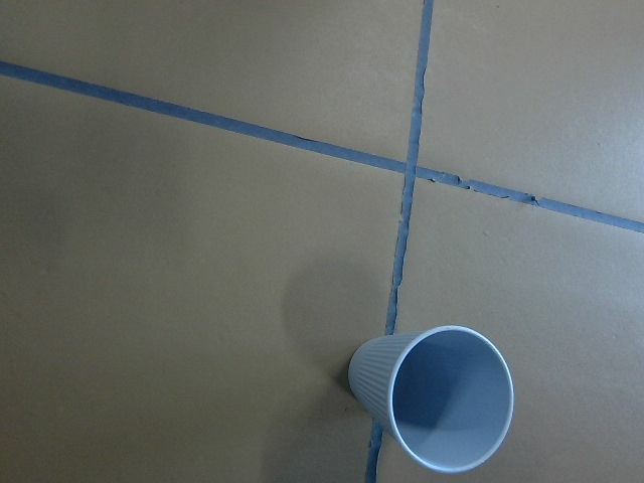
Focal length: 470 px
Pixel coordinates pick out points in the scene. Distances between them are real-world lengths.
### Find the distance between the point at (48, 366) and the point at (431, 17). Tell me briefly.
The distance is about 426 millimeters.

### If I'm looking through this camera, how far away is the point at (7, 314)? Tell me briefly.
The depth is 312 millimeters.

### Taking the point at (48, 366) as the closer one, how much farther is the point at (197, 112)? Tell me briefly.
Approximately 49 millimeters.

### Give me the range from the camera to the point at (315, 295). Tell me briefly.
It's 371 millimeters away.

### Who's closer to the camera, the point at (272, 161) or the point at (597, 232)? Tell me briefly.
Should be the point at (272, 161).

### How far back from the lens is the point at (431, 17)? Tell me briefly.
That's 434 millimeters.

